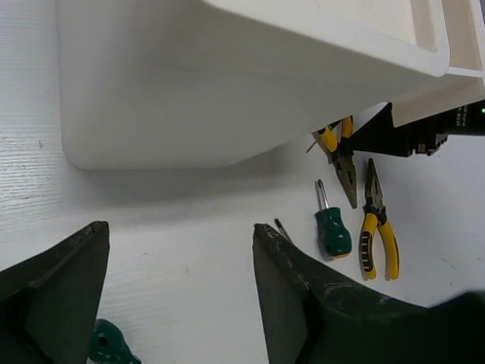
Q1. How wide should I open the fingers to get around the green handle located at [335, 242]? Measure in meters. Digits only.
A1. 0.031

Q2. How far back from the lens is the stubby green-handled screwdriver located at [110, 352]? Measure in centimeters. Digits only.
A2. 33.0

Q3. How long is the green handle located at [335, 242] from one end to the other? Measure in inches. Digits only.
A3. 2.4

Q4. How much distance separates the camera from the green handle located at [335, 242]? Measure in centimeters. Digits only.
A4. 45.3

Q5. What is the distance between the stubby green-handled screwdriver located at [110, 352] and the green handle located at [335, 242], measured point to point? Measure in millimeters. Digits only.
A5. 282

